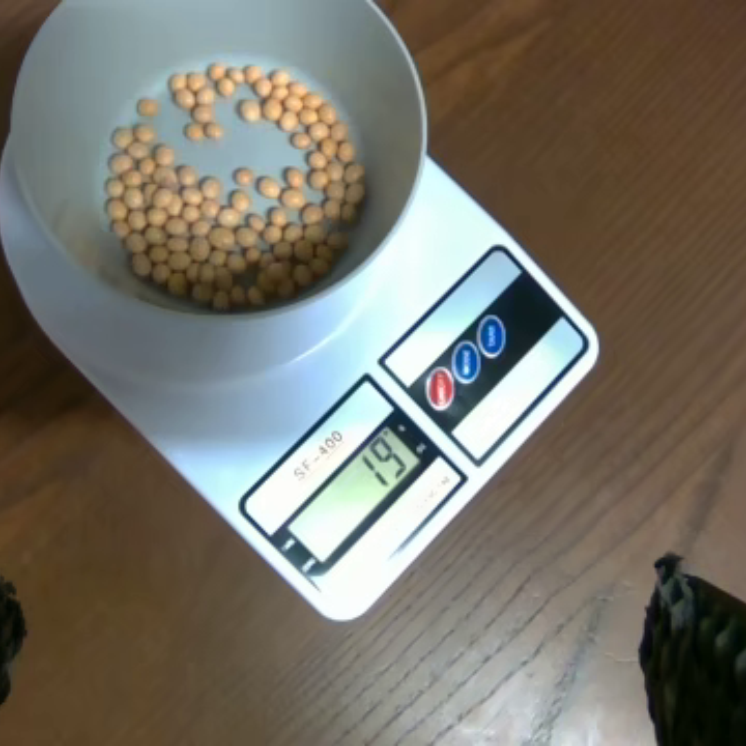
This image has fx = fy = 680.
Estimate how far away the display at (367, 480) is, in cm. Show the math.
Actual span ≈ 5.1 cm
Endpoints: (304, 544), (403, 444)
Apparent span = √((403 - 304)² + (544 - 444)²) = 141 px
Depth = focal length · actual span / apparent span = 680 · 5.1 / 141 = 24.6 cm
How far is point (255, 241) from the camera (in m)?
0.23
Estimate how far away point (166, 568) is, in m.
0.25
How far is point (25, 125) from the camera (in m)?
0.19
